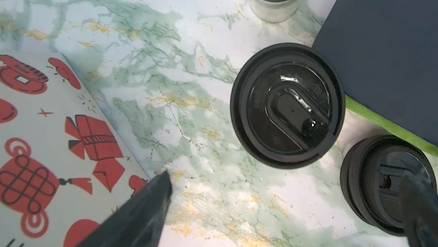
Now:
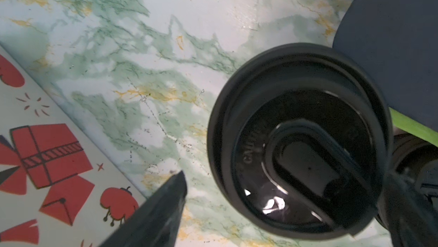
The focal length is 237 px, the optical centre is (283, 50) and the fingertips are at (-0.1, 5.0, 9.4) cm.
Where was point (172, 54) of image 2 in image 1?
[194, 69]
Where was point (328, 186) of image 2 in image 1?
[304, 123]
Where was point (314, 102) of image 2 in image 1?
[295, 71]
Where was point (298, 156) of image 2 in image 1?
[286, 103]
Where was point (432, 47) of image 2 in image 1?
[377, 57]
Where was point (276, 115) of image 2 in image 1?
[273, 78]
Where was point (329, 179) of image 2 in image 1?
[304, 118]
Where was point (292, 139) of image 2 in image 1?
[283, 92]
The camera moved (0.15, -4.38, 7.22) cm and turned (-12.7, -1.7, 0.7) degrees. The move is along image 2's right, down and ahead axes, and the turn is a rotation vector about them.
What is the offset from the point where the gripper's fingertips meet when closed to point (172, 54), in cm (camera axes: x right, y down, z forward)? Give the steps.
Same point in image 1: (194, 69)
Lens distortion: small
Corrected for the turn = (194, 69) rotated by (12.7, 1.7, -0.7) degrees = (201, 17)
Disparity in y = 17 − 54 = -37 px
Pixels from centre = 17 − 50 = -33 px
Depth = (focal length × move down − pixels from centre × move ahead) ÷ disparity = (237 × (-4.38) − (-33) × 7.22) ÷ (-37) = (-1038.06 − (-238.26)) ÷ (-37) = -799.8 ÷ (-37) = 21.6 cm
Right of the camera ≈ -10.3 cm
Down from the camera ≈ 0.3 cm
Offset = (right, down, depth) − fingertips = (-10.3, 0.3, 21.6) − (-0.1, 5.0, 9.4) = (-10.2, -4.7, 12.2) cm
Between the fingers? no
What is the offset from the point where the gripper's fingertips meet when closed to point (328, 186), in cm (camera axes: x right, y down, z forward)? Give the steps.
Same point in image 1: (304, 123)
Lens distortion: small
Corrected for the turn = (304, 123) rotated by (12.7, 1.7, -0.7) degrees = (311, 68)
Disparity in y = 68 − 186 = -118 px
Pixels from centre = 68 − 50 = 18 px
Depth = (focal length × move down − pixels from centre × move ahead) ÷ disparity = (237 × (-4.38) − 18 × 7.22) ÷ (-118) = (-1038.06 − 129.96) ÷ (-118) = -1168.02 ÷ (-118) = 9.9 cm
Right of the camera ≈ 1.9 cm
Down from the camera ≈ 5.4 cm
Offset = (right, down, depth) − fingertips = (1.9, 5.4, 9.9) − (-0.1, 5.0, 9.4) = (2.0, 0.4, 0.5) cm
Between the fingers? yes
